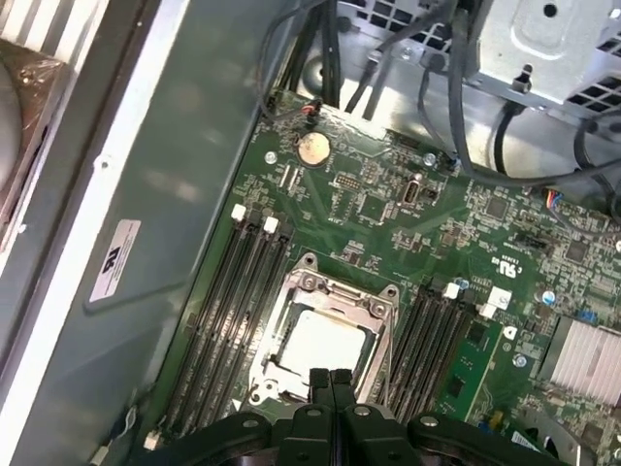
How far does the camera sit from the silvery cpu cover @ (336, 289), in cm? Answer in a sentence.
Its depth is about 23.8 cm.
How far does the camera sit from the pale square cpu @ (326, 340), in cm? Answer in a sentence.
Its depth is about 23.6 cm.
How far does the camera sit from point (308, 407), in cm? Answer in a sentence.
Its depth is about 11.6 cm.
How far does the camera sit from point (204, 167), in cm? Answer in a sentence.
Its depth is about 18.8 cm.
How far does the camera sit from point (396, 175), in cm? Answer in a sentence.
Its depth is about 24.5 cm.
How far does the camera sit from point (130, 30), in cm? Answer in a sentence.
Its depth is about 9.5 cm.
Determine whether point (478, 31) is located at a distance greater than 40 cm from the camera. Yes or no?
no
